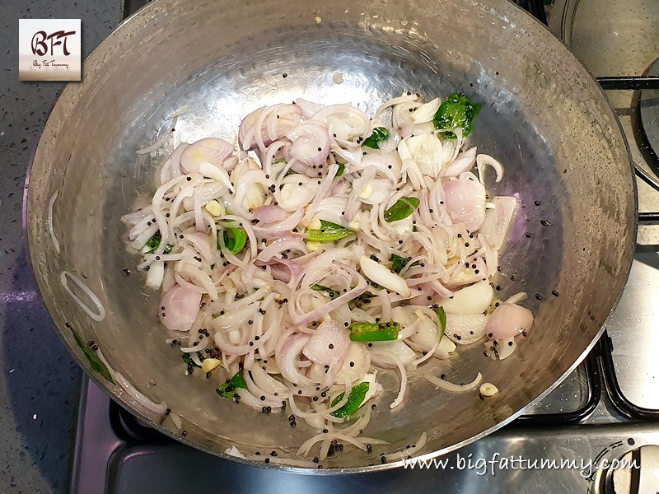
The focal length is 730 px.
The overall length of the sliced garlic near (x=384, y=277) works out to 3 cm.
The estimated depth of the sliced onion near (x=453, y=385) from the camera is 33 cm.
